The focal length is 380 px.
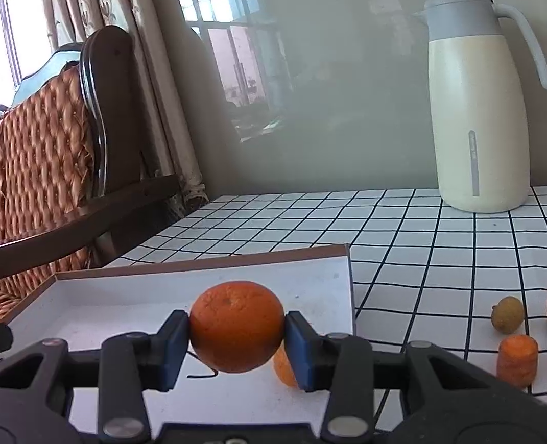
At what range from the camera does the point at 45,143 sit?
28.58 inches

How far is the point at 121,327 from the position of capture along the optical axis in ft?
1.140

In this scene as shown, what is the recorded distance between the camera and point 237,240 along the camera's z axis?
1.712 feet

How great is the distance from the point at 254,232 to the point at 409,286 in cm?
26.1

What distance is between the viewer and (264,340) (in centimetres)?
12.4

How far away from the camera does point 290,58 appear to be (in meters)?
0.624

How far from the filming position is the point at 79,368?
8.0 centimetres

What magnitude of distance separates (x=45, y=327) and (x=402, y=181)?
560 millimetres

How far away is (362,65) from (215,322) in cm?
55.4

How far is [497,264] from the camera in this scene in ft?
1.063

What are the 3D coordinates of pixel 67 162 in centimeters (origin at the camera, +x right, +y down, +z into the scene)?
(-41.4, -12.3, 68.4)

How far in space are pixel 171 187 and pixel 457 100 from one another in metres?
0.558

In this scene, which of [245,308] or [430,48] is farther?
[430,48]

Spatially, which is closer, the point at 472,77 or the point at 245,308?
the point at 245,308

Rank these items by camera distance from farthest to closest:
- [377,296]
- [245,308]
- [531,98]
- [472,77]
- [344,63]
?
[344,63], [531,98], [472,77], [377,296], [245,308]

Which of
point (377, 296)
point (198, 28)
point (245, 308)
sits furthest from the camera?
point (198, 28)

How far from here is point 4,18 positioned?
1.114 m

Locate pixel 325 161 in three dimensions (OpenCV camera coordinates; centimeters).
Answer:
(9.2, -10.7, 66.5)

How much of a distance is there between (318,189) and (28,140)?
693mm

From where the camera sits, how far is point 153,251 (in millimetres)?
543

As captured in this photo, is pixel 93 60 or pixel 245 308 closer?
pixel 245 308

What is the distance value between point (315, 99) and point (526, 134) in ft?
1.166

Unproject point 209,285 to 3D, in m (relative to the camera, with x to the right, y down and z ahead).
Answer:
(-0.061, 0.061, 0.359)
